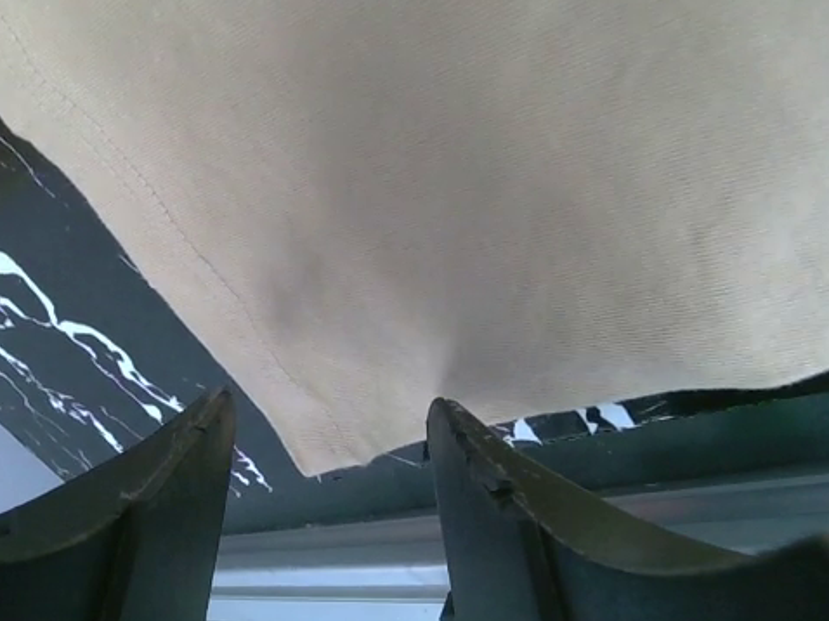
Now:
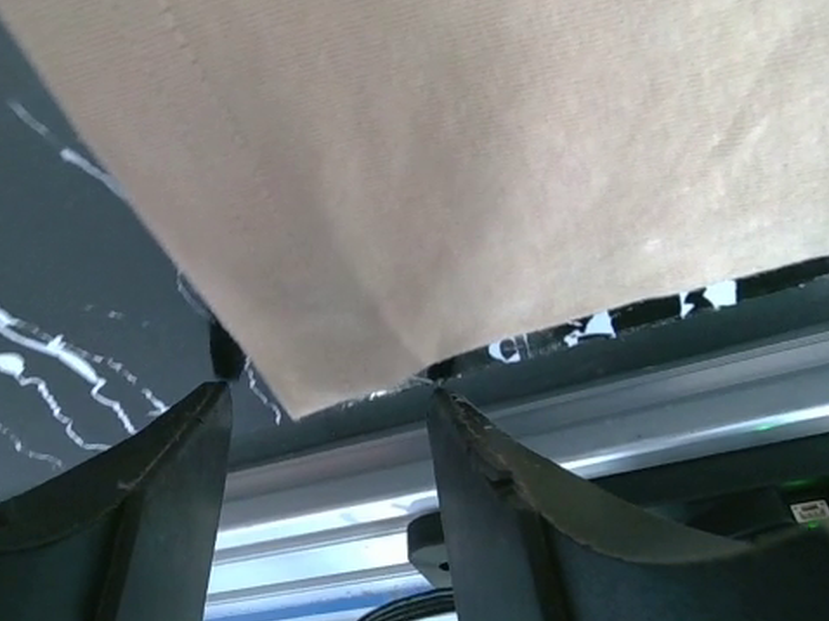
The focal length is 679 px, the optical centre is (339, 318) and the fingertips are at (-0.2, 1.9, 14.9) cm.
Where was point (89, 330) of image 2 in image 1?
[188, 394]
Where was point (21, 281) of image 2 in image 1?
[149, 360]
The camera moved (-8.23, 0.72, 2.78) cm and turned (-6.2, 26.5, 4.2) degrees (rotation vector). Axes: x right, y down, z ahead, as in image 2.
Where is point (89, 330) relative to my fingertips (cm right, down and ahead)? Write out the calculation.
In image 1: (188, 394)
Lens distortion: small
Corrected for the turn = (188, 394) rotated by (6.2, -26.5, -4.2) degrees = (-203, 356)
Disparity in x = -203 - 89 = -292 px
Pixels from centre = -203 - 339 = -542 px
Depth = (focal length × move right - pixels from centre × move ahead) / disparity = (679 × (-8.23) - (-542) × 2.78) / (-292) = (-5588.17 - (-1506.76)) / (-292) = -4081.41 / (-292) = 14.0 cm
Right of the camera = (x - centre x) × depth / focal length = (89 - 339) × 14.0 / 679 = -5.2 cm
Down from the camera = (y - centre y) × depth / focal length = (330 - 318) × 14.0 / 679 = 0.2 cm
From the fingertips = (right, down, depth) - fingertips = (-5.2, 0.2, 14.0) - (-0.2, 1.9, 14.9) = (-5.0, -1.7, -0.9) cm
Between the fingers? no
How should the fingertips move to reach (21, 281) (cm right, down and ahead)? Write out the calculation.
In image 1: (149, 360)
Lens distortion: small
Corrected for the turn = (149, 360) rotated by (6.2, -26.5, -4.2) degrees = (-272, 318)
Disparity in x = -272 - 21 = -293 px
Pixels from centre = -272 - 339 = -611 px
Depth = (focal length × move right - pixels from centre × move ahead) / disparity = (679 × (-8.23) - (-611) × 2.78) / (-293) = (-5588.17 - (-1698.58)) / (-293) = -3889.59 / (-293) = 13.3 cm
Right of the camera = (x - centre x) × depth / focal length = (21 - 339) × 13.3 / 679 = -6.2 cm
Down from the camera = (y - centre y) × depth / focal length = (281 - 318) × 13.3 / 679 = -0.7 cm
From the fingertips = (right, down, depth) - fingertips = (-6.2, -0.7, 13.3) - (-0.2, 1.9, 14.9) = (-6.0, -2.6, -1.6) cm
Between the fingers? no
